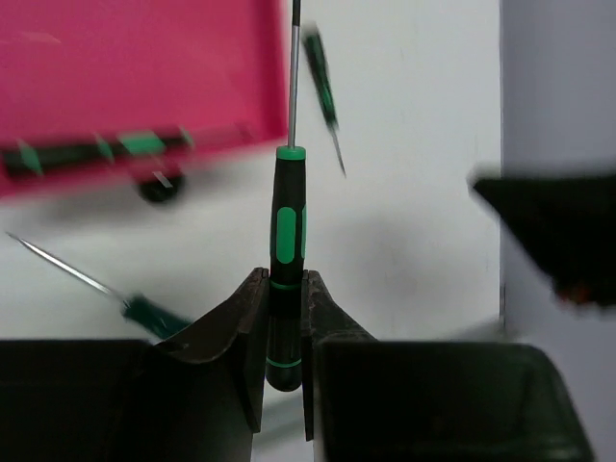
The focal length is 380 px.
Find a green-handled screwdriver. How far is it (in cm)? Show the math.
Location: (313, 43)
Edge pixels: (308, 28), (345, 175)
Size in the image = sqrt((345 - 308)**2 + (175 - 28)**2) = 152 px
Physical size ~ 15.7 cm
Depth = focal length * physical size / size in the image = 380 * 15.7 / 152 = 39.2 cm
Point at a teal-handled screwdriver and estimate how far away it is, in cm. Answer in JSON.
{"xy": [140, 310], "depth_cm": 32.8}
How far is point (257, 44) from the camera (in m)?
0.238
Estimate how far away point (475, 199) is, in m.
0.539
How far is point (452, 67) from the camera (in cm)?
49.2
